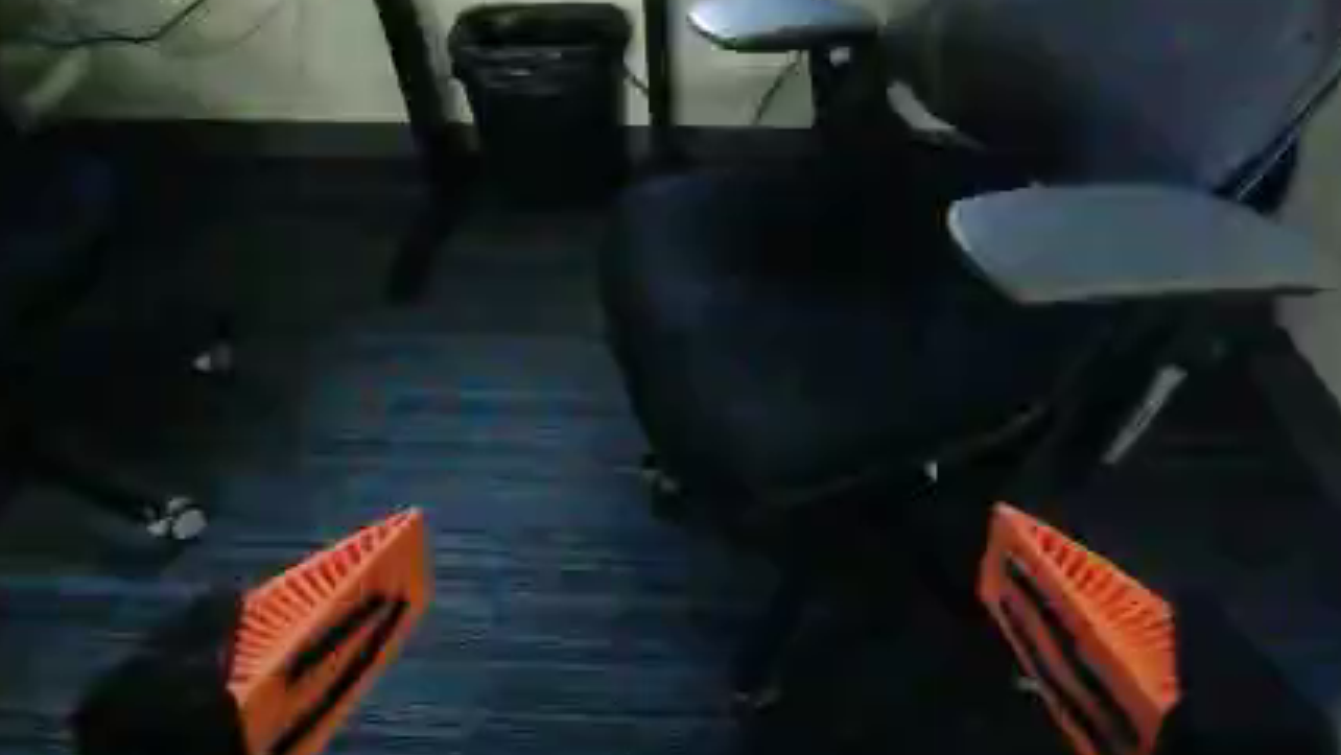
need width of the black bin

From the image, the width of the black bin is estimated at 0.32 m.

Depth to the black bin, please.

The black bin is at a depth of 1.53 m.

